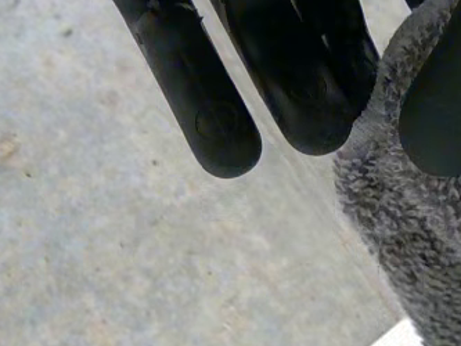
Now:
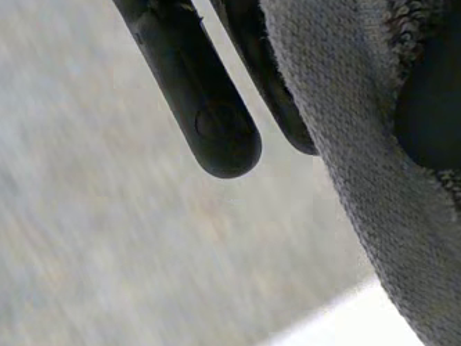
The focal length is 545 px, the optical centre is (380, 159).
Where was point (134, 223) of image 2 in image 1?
out of view
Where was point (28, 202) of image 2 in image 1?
out of view
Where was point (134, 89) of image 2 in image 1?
[10, 265]
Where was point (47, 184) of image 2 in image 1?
out of view
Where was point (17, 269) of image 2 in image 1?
out of view
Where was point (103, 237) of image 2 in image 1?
out of view
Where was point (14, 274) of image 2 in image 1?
out of view
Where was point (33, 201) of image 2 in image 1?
out of view
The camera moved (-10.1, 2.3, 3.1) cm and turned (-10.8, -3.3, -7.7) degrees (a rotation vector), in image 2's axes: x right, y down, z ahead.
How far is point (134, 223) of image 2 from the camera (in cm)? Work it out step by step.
In image 1: out of view, so can't triangulate
Estimated depth: about 55.1 cm
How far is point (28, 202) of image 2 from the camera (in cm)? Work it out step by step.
In image 1: out of view, so can't triangulate
Estimated depth: about 52.5 cm
